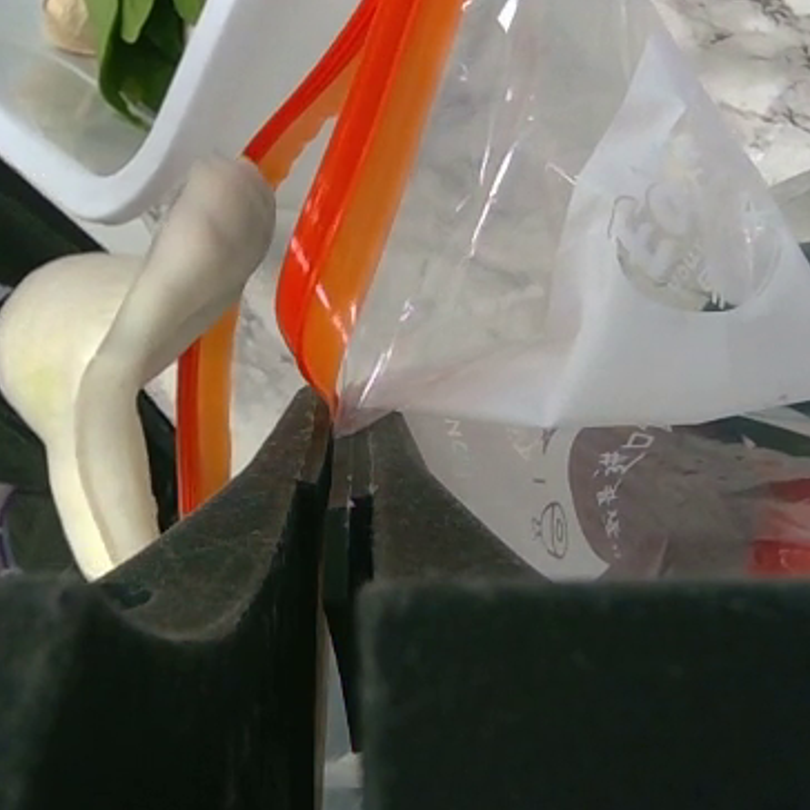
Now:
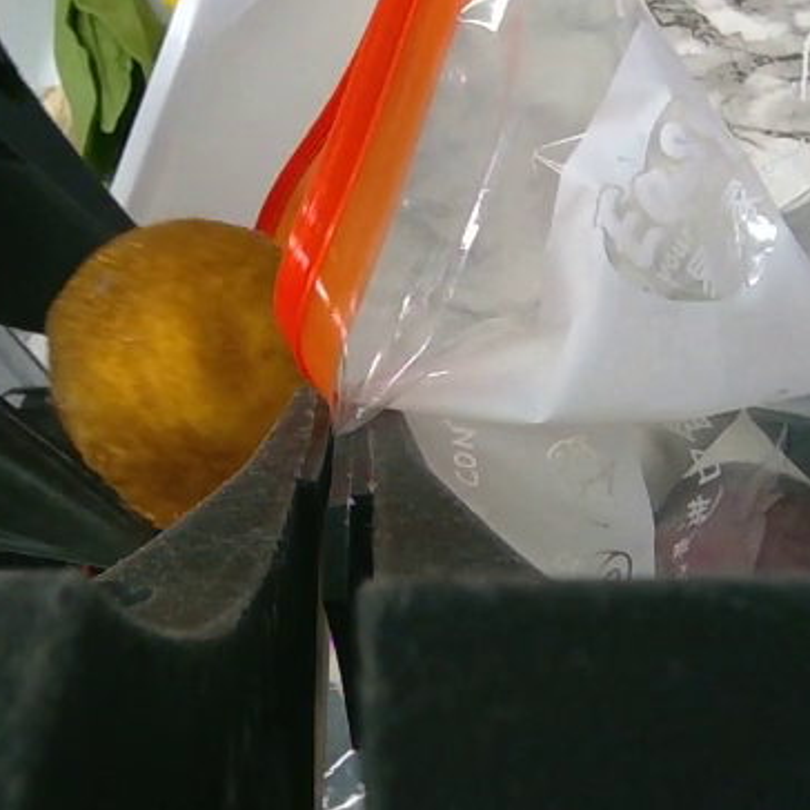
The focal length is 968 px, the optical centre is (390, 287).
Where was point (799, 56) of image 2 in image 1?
out of view
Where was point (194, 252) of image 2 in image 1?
moved
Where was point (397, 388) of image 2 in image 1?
moved
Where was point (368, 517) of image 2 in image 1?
on the gripper
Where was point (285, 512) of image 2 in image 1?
on the gripper
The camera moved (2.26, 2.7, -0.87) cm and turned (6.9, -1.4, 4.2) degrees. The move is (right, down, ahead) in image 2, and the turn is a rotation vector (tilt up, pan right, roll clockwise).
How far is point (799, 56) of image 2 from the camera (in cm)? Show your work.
Same point in image 1: out of view, so can't triangulate
Depth by eye ≈ 32.6 cm
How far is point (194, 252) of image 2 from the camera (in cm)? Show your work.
Same point in image 1: it moved, so can't triangulate
Depth by eye ≈ 15.6 cm
